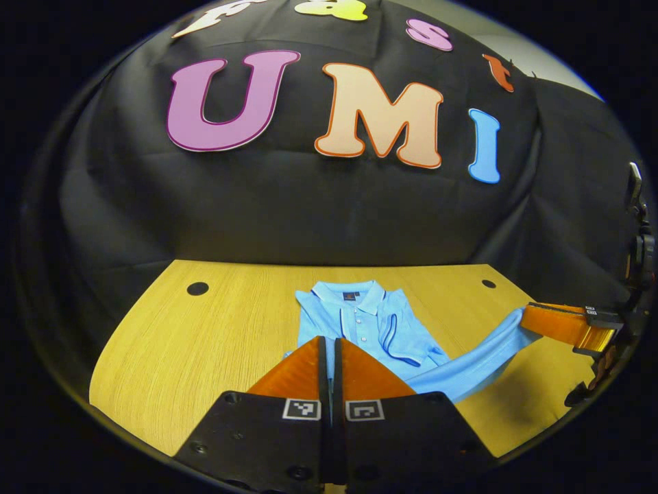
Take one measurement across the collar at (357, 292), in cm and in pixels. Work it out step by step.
True span ~ 15.6 cm
Opposite edges: (317, 283), (382, 299)
Span in the image = sqrt((382 - 317)**2 + (299 - 283)**2) = 67 px
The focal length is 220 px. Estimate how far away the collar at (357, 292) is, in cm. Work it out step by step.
Distance = focal length * true span / span in the image = 220 * 15.6 / 67 = 51.2 cm
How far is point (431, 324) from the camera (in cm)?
40.2
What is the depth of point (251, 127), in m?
0.365
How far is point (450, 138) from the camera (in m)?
0.441
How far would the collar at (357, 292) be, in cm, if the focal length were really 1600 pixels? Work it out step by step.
Distance = focal length * true span / span in the image = 1600 * 15.6 / 67 = 372.5 cm
